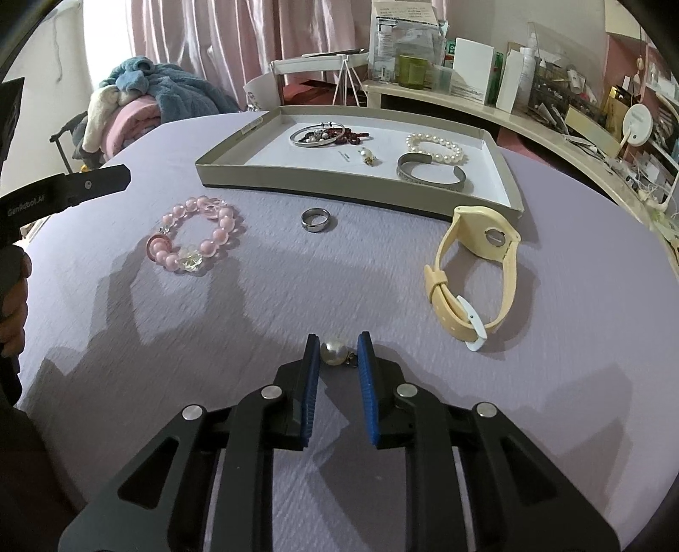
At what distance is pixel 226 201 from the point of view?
0.22 meters

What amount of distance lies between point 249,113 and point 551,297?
531mm

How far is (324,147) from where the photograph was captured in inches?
10.77

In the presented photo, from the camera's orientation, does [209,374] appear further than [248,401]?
Yes

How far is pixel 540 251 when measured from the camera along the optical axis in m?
0.17

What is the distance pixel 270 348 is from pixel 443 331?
94 mm

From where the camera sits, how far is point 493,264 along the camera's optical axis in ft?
0.53

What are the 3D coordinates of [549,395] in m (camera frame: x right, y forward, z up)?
(0.121, 0.102, -0.069)

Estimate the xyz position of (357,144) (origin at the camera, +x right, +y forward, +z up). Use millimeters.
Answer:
(21, 277, 153)

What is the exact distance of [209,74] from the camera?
89.2 centimetres

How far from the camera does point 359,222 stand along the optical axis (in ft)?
0.62

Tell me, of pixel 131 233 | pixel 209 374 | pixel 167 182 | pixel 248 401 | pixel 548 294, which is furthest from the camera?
pixel 167 182

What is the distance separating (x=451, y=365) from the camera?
122 millimetres

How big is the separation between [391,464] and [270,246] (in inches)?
6.00

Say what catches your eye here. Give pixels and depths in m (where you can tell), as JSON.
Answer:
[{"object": "yellow watch strap", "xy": [505, 271], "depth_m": 0.137}, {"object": "pink bead bracelet", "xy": [221, 236]}, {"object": "steel ring", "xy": [306, 221]}, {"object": "pearl earring", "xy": [334, 352], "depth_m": 0.122}, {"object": "grey tray", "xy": [339, 180], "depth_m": 0.189}]

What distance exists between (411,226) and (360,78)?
2.064ft

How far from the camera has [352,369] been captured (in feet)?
0.41
